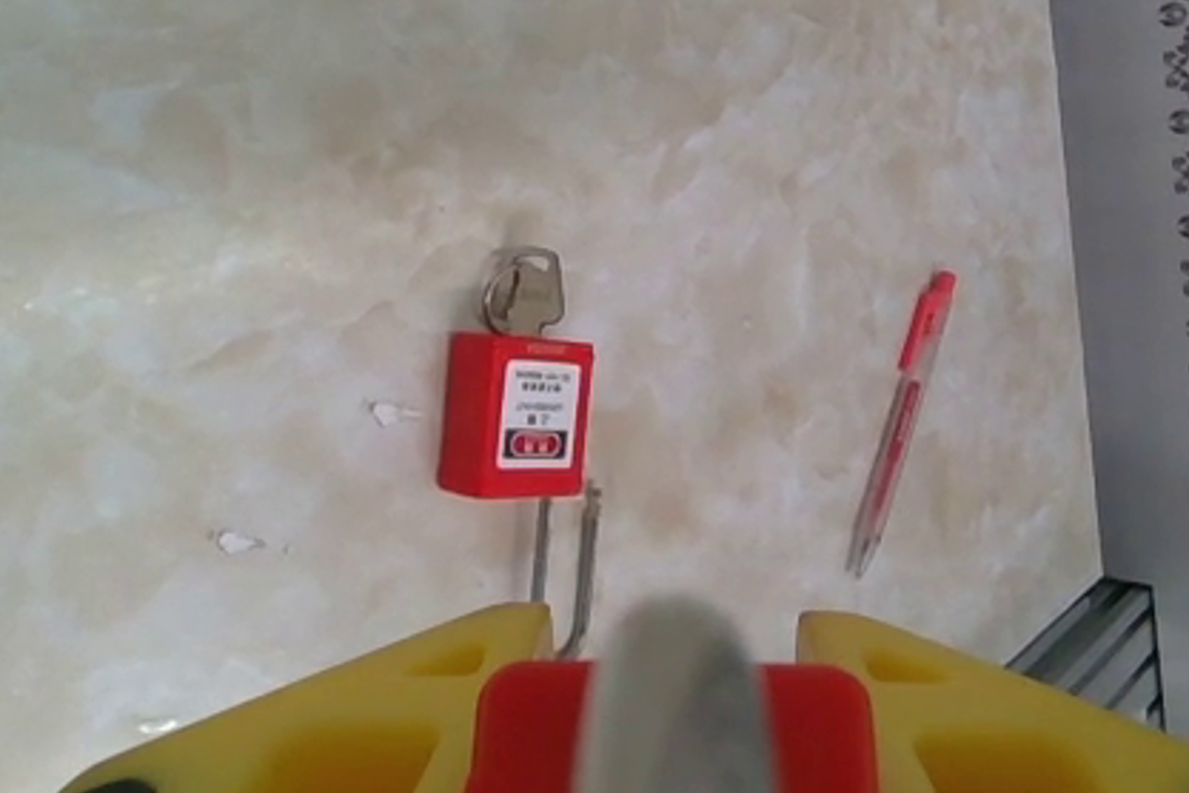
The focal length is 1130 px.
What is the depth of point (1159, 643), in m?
0.687
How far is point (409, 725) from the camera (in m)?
0.071
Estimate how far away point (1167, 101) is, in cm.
63.1
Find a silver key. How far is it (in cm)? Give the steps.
Pixel: (523, 300)
Edge pixels: (523, 246), (523, 335)
Apparent span = 335 − 246 = 89 px
Actual span ≈ 2.7 cm
Depth = focal length × actual span ÷ apparent span = 1130 × 2.7 ÷ 89 = 34.3 cm
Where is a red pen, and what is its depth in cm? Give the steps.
Pixel: (933, 300)
Edge pixels: (852, 574), (943, 271)
Apparent span = √((943 − 852)² + (574 − 271)²) = 316 px
Actual span ≈ 14.3 cm
Depth = focal length × actual span ÷ apparent span = 1130 × 14.3 ÷ 316 = 51.1 cm
